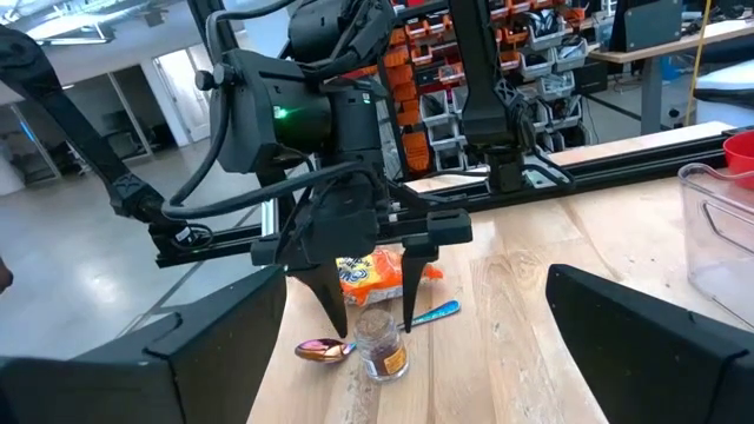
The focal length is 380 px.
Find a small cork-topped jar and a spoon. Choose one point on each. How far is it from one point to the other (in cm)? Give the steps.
Small cork-topped jar: pixel (378, 337), depth ~ 32.3 cm
Spoon: pixel (328, 351), depth ~ 37.1 cm
Offset across the image ~ 5.8 cm
Depth offset = 37.1 - 32.3 = 4.8 cm
Distance = sqrt(offset across the image**2 + depth offset**2) = sqrt(5.8**2 + 4.8**2) = 7.5 cm
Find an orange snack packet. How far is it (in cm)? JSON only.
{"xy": [370, 272], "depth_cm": 41.0}
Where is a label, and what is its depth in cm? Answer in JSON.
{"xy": [396, 359], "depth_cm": 33.1}
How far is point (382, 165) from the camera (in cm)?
28.6
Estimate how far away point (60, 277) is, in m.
3.128
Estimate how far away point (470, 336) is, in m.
0.363
